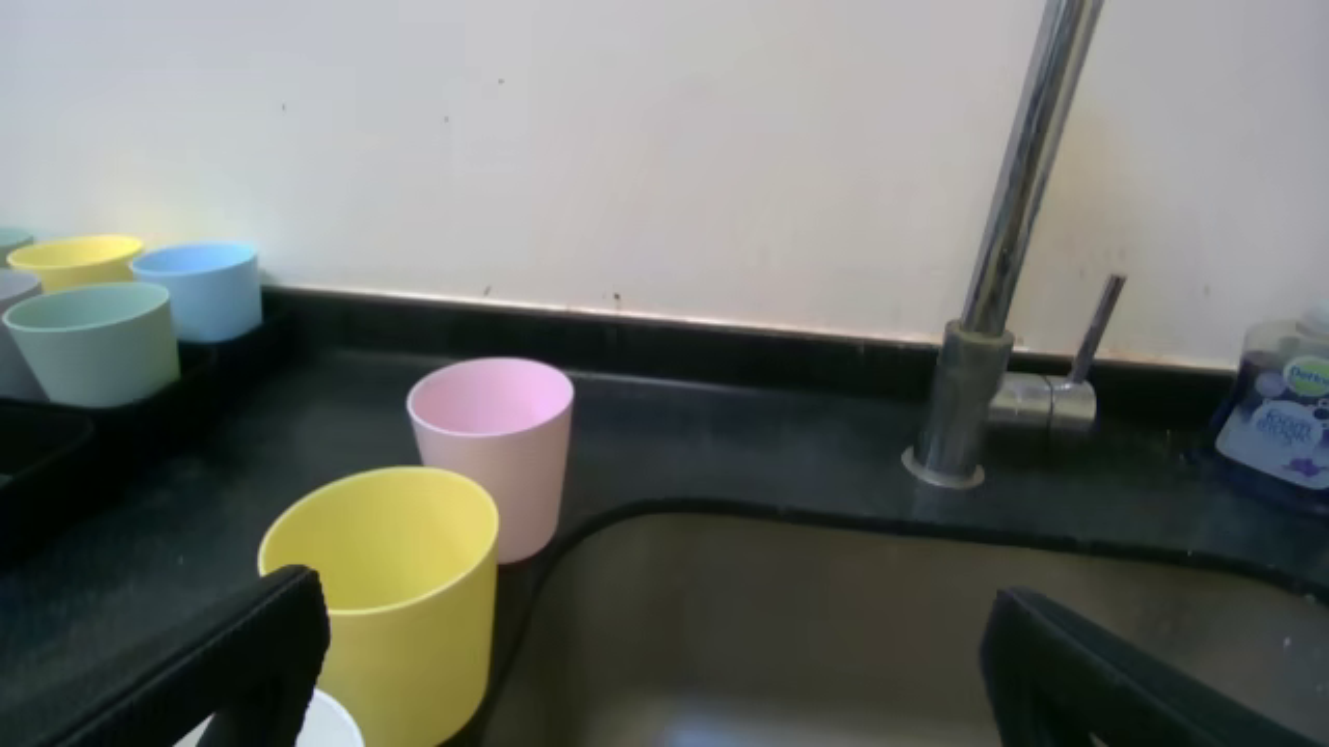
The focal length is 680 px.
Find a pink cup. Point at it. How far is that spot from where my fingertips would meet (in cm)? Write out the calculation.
Where the fingertips would meet: at (663, 588), depth ≈ 9.9 cm
Pink cup: at (493, 449), depth ≈ 28.6 cm
Forward = object depth − fingertip depth = 28.6 − 9.9 = 18.7 cm
Right of the fingertips ≈ -7.1 cm
Down from the fingertips ≈ -0.1 cm
Straight-line distance = √(forward² + right² + down²) = √(18.7² + (-7.1)² + (-0.1)²) = 20.0 cm
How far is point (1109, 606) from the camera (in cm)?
33.0
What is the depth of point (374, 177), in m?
0.477
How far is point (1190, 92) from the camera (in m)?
0.398
